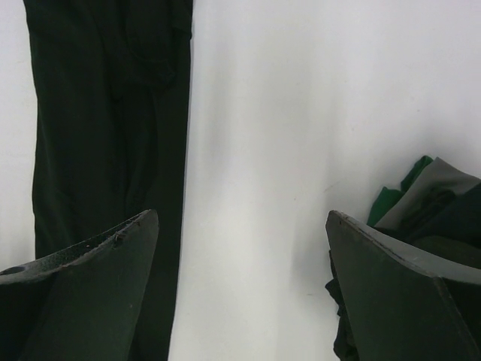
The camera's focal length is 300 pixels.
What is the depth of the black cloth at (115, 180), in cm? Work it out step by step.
Real size ≈ 17.7 cm
Opposite edges: (34, 180), (183, 180)
Size in pixels = 183 - 34 = 149 px
Depth = focal length * real size / size in pixels = 300 * 17.7 / 149 = 35.6 cm
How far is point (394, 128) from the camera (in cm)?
37.2
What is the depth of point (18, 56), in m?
0.354
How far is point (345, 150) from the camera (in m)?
0.370
